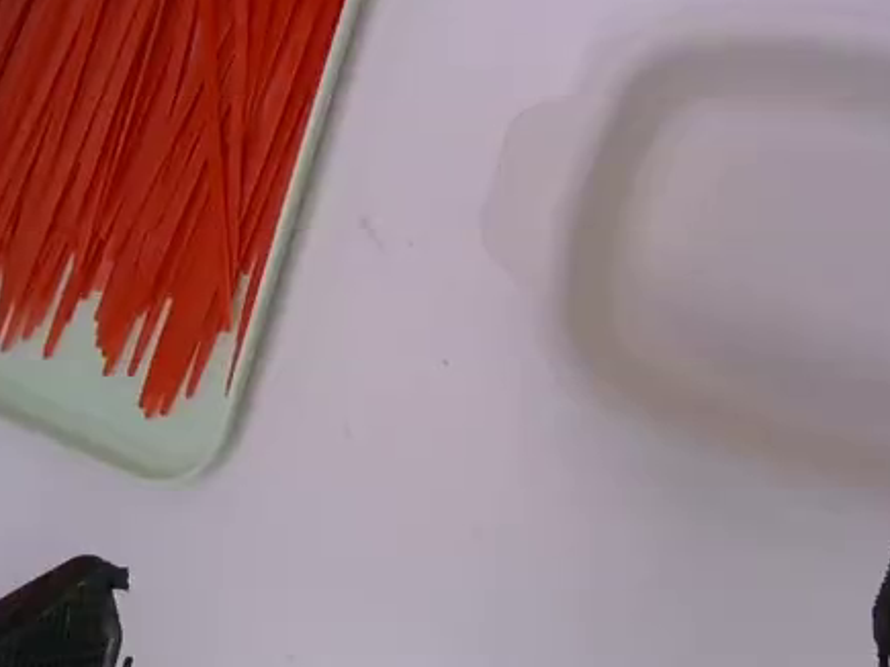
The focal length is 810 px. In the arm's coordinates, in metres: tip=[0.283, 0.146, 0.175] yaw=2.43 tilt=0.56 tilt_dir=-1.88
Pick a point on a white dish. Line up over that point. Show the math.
White dish: at (854, 264)
Going straight down, the gripper lands at: (641, 431)
Gap right in the image ≈ 0.075 m
Gap up in the image ≈ 0.058 m
Image right, in the arm's axes = (cos(yaw), sin(yaw)) = (cos(2.43), sin(2.43)) = (-0.757, 0.653)
Image up, in the arm's axes = (-sin(yaw), cos(yaw)) = (-0.653, -0.757)
Move = gap right * image right + gap up * image up = 0.075 * (-0.757, 0.653) + 0.058 * (-0.653, -0.757) = (-0.095, 0.005) m
Goal = tip + move = (0.283, 0.146) + (-0.095, 0.005) = (0.188, 0.151) m
Distance to move = sqrt((-0.095)^2 + 0.005^2) = 0.095 m
Lined up before moving (within 0.02 m)? 0.095 >= 0.02, so no
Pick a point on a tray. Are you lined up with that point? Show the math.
Tray: at (115, 438)
Going straight down, the gripper lands at: (641, 431)
Gap right in the image ≈ -0.227 m
Gap up in the image ≈ -0.007 m
Image right, in the arm's axes = (cos(yaw), sin(yaw)) = (cos(2.43), sin(2.43)) = (-0.757, 0.653)
Image up, in the arm's axes = (-sin(yaw), cos(yaw)) = (-0.653, -0.757)
Move = gap right * image right + gap up * image up = -0.227 * (-0.757, 0.653) + (-0.007) * (-0.653, -0.757) = (0.176, -0.143) m
Goal = tip + move = (0.283, 0.146) + (0.176, -0.143) = (0.459, 0.003) m
Distance to move = sqrt(0.176^2 + (-0.143)^2) = 0.227 m
Lined up (within 0.02 m)? 0.227 >= 0.02, so no
